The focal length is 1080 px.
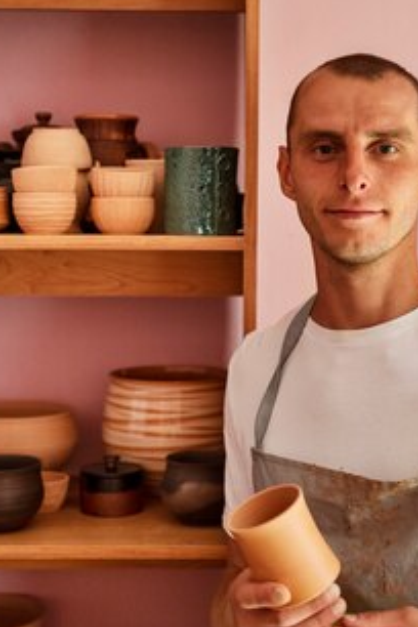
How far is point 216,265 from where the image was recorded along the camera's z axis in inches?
90.8

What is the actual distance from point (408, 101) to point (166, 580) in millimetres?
1306

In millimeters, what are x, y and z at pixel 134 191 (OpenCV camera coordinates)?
(-140, -230, 2032)

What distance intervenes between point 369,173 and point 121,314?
37.9 inches

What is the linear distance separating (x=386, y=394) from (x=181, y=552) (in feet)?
1.89

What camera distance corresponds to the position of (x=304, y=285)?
238cm

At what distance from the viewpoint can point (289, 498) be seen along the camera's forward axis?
1368 mm

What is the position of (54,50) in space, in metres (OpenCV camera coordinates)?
(-0.34, -0.57, 2.35)

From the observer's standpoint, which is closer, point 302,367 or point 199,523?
point 302,367

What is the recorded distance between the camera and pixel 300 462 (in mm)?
1644

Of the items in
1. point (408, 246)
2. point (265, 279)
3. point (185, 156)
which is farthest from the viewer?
point (265, 279)

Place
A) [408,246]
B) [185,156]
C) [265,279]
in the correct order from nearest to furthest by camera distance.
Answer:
[408,246]
[185,156]
[265,279]

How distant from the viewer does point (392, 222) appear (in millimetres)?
1582

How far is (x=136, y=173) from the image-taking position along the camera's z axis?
2031 mm

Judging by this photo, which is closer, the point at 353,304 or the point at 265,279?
the point at 353,304

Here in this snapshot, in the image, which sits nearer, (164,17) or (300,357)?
(300,357)

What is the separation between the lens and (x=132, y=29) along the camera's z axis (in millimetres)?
2344

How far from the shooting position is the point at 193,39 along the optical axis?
2344 mm

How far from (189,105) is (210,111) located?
47 millimetres

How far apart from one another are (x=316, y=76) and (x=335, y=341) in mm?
413

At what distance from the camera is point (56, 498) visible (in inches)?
86.5

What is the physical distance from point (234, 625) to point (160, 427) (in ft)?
1.84

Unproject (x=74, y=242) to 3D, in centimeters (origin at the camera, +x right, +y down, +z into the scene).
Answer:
(-25, -13, 199)
